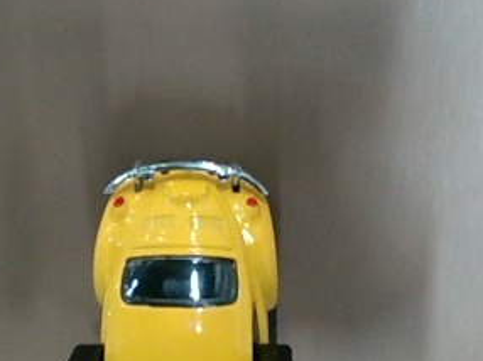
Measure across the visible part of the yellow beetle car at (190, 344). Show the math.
True span: about 3.4 cm
Endpoints: (105, 347), (255, 343)
Span in the image = sqrt((255 - 105)^2 + (347 - 343)^2) = 150 px
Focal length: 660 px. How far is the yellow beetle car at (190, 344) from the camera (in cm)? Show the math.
Depth = focal length * true span / span in the image = 660 * 3.4 / 150 = 15.0 cm
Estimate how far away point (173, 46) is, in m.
0.166
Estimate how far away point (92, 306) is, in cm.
18.3
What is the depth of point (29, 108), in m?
0.175
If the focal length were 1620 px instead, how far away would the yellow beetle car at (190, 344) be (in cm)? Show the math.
Depth = focal length * true span / span in the image = 1620 * 3.4 / 150 = 36.7 cm
